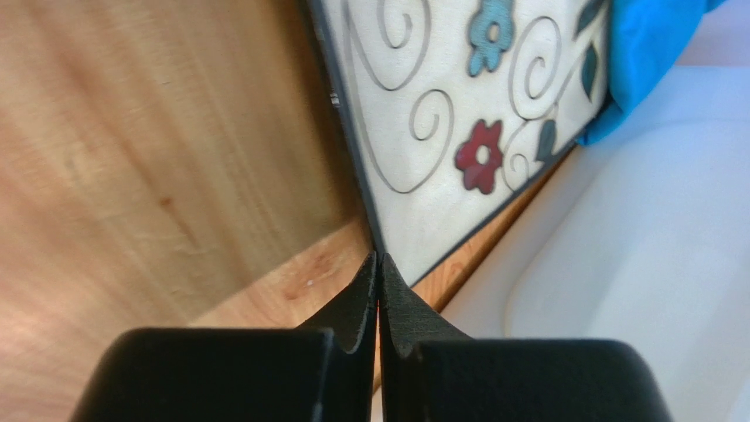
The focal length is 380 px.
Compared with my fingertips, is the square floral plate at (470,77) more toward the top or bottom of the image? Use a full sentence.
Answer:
The square floral plate at (470,77) is closer to the top edge than the fingertips.
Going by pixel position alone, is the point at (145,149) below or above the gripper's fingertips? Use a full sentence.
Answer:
In the image, the point at (145,149) is above the gripper's fingertips.
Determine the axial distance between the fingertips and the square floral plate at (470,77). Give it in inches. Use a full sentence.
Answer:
Looking down the gripper's axis, the fingertips are behind the square floral plate by 2.8 inches.
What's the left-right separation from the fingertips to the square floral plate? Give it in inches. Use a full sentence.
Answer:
The TCP must translate sideways to align with the square floral plate, by 1.6 inches to the right.
